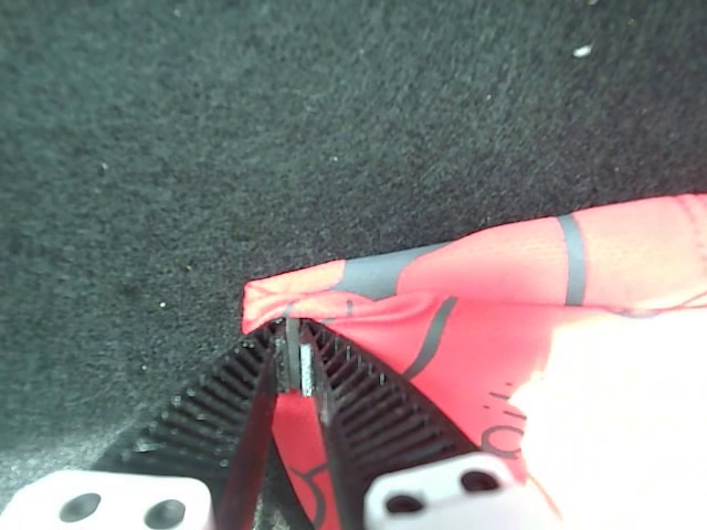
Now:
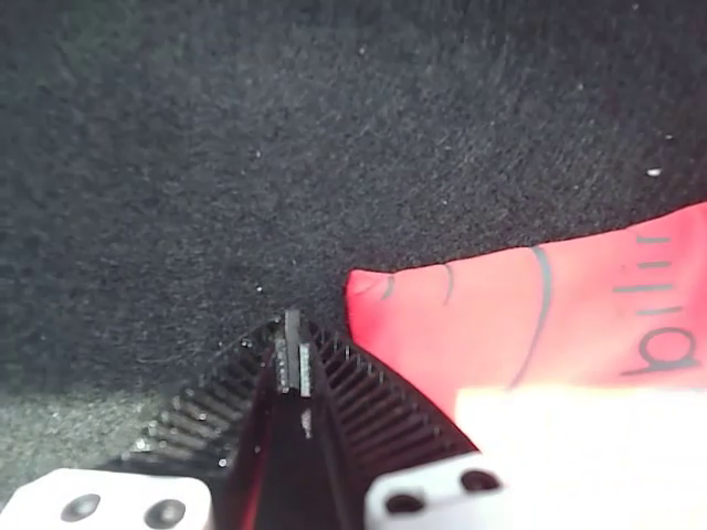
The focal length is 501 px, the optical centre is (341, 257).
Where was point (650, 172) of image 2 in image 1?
[578, 53]
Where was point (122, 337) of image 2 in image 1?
[43, 385]
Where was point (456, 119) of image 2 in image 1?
[317, 60]
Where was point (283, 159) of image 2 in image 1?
[134, 163]
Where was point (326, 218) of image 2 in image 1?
[207, 212]
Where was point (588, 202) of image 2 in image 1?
[508, 111]
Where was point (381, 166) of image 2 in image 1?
[247, 139]
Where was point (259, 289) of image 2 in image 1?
[162, 305]
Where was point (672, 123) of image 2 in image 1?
out of view
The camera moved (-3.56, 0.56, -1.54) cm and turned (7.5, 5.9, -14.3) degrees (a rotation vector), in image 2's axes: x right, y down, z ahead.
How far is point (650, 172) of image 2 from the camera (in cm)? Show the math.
Same point in image 1: (578, 53)
Lens distortion: small
Corrected for the turn = (578, 53) rotated by (-7.5, -5.9, 14.3) degrees = (542, 185)
Disparity in x = 542 − 650 = -108 px
Pixels from centre = 542 − 341 = 201 px
Depth = (focal length × move right − pixels from centre × move ahead) ÷ disparity = (501 × (-3.56) − 201 × (-1.54)) ÷ (-108) = (-1783.56 − (-309.54)) ÷ (-108) = -1474.02 ÷ (-108) = 13.6 cm
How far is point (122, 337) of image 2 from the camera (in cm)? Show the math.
Same point in image 1: (43, 385)
Lens distortion: small
Corrected for the turn = (43, 385) rotated by (-7.5, -5.9, 14.3) degrees = (-78, 375)
Disparity in x = -78 − 122 = -200 px
Pixels from centre = -78 − 341 = -419 px
Depth = (focal length × move right − pixels from centre × move ahead) ÷ disparity = (501 × (-3.56) − (-419) × (-1.54)) ÷ (-200) = (-1783.56 − 645.26) ÷ (-200) = -2428.82 ÷ (-200) = 12.1 cm
